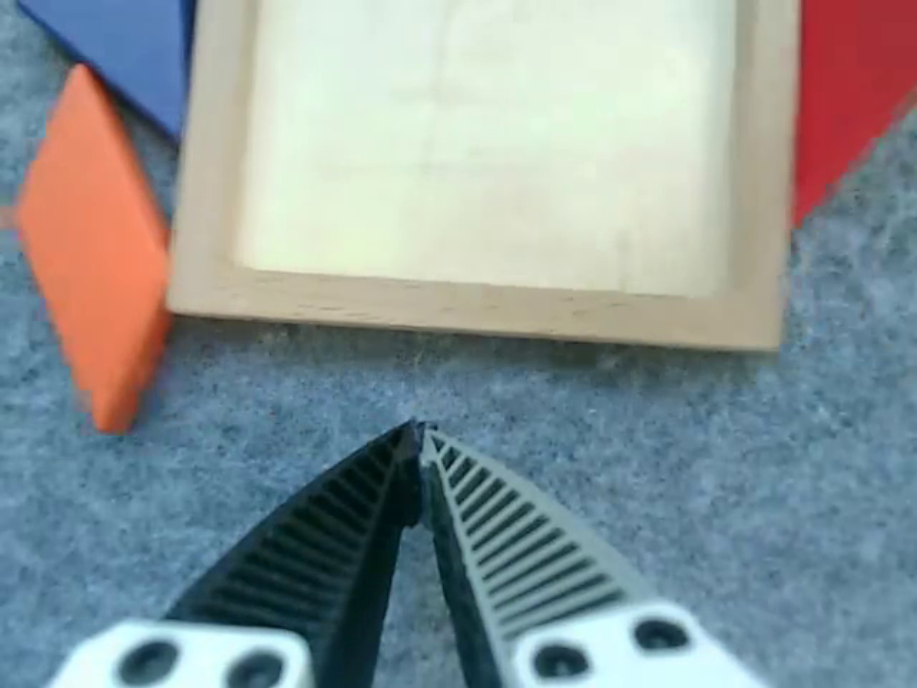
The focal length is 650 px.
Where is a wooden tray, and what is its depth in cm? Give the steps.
Pixel: (536, 168)
Opposite edges: (185, 140), (792, 176)
Apparent size = √((792 − 185)² + (176 − 140)²) = 608 px
Physical size ≈ 12.0 cm
Distance from the camera = focal length × physical size / apparent size = 650 × 12.0 / 608 = 12.8 cm
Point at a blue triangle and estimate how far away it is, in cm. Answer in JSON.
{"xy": [135, 42], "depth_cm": 13.0}
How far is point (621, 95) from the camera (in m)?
0.134
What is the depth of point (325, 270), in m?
0.131
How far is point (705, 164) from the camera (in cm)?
13.2
